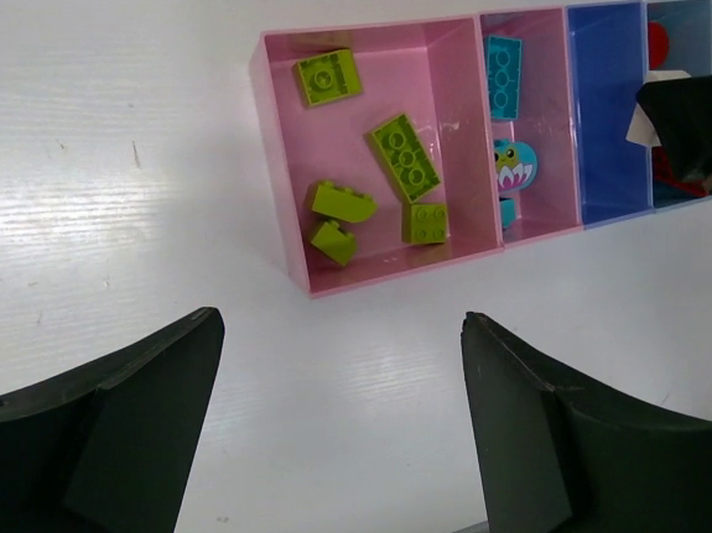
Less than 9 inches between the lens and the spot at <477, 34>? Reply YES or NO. NO.
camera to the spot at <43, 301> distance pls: About 13.1 inches.
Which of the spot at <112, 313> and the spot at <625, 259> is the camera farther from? The spot at <625, 259>.
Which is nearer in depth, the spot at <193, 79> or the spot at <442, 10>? The spot at <193, 79>.
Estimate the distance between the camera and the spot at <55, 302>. About 13.2 inches.
